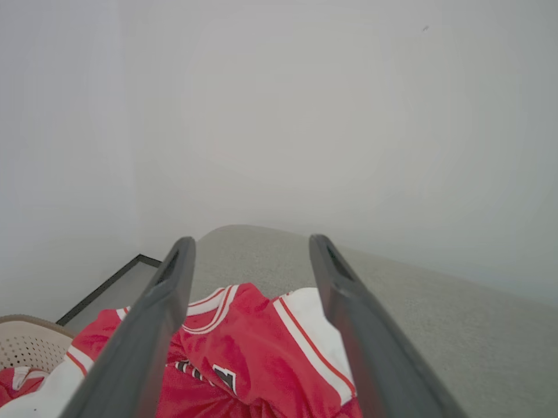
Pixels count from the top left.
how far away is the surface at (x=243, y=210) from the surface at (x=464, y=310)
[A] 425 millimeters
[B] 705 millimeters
[A] 425 millimeters
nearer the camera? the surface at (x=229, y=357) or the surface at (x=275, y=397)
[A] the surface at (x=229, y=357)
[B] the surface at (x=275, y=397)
[B] the surface at (x=275, y=397)
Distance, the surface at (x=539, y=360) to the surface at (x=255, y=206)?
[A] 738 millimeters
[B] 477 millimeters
[B] 477 millimeters
